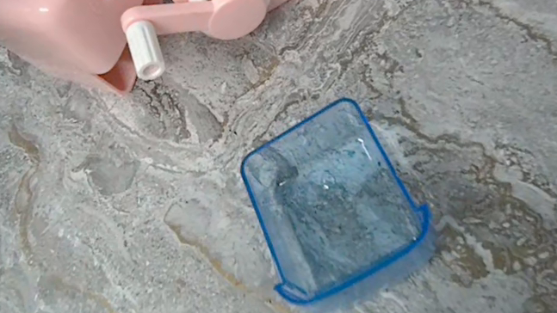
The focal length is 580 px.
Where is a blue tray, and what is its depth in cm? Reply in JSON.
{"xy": [347, 227], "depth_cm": 22.1}
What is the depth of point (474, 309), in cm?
19.4
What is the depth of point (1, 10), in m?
0.233
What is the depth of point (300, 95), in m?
0.250
